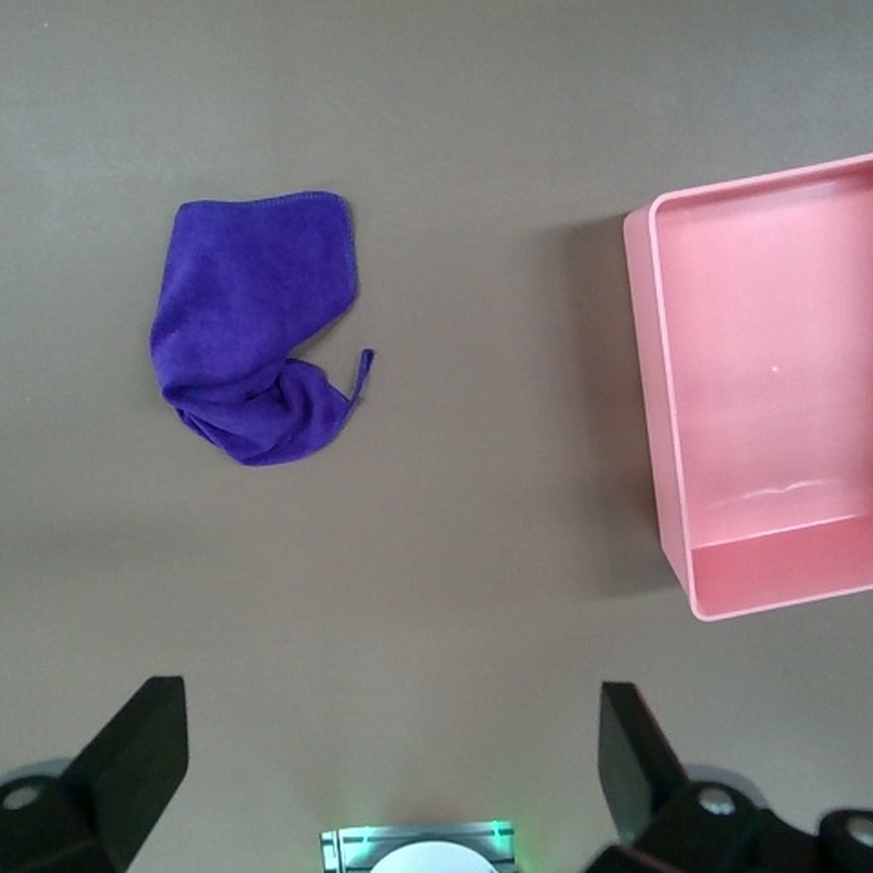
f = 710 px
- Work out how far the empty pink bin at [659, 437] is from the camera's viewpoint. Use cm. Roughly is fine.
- Approx. 56cm.
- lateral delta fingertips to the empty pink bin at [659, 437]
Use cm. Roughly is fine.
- Right by 18cm.
